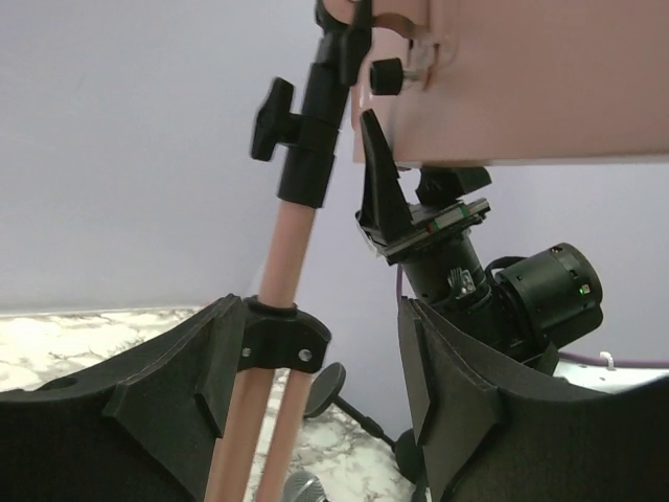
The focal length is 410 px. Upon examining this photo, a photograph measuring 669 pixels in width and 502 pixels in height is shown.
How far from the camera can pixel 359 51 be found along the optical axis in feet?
0.586

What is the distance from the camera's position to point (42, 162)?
0.493 m

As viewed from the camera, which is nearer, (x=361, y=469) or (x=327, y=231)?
(x=361, y=469)

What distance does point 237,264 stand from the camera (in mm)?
923

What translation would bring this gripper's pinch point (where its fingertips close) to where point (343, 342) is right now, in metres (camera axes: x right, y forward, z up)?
(0.018, 0.751, -0.170)

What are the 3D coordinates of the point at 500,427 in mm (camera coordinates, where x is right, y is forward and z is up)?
(24, 60, -25)

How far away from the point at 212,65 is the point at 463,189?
0.489 metres

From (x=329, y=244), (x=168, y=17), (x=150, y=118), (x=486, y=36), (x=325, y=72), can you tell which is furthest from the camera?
(x=329, y=244)

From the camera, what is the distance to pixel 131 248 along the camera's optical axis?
66.7 cm

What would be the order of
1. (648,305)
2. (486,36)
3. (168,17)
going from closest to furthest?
(486,36)
(168,17)
(648,305)

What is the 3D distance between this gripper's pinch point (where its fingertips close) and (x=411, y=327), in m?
0.036

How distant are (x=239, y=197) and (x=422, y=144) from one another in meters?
0.639

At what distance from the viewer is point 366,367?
0.873 metres

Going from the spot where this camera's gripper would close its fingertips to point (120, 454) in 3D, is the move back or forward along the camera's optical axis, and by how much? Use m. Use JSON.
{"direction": "back", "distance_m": 0.082}

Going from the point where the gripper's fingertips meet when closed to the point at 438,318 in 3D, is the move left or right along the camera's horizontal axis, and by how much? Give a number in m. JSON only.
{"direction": "right", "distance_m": 0.036}

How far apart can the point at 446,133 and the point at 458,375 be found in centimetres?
14.0

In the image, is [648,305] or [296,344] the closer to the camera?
[296,344]

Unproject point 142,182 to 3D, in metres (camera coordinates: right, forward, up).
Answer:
(-0.296, 0.617, 0.111)

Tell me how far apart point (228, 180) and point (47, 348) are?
38.9 cm

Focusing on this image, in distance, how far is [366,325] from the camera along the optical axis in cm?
88.3

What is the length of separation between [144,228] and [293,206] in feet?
1.835

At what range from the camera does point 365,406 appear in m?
0.865

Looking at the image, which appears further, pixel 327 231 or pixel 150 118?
pixel 327 231

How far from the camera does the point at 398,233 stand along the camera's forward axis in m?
0.273

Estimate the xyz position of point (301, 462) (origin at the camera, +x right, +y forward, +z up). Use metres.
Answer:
(-0.055, 0.615, -0.312)

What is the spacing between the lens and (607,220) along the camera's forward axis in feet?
2.334

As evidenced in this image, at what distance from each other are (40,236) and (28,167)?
10.1 centimetres
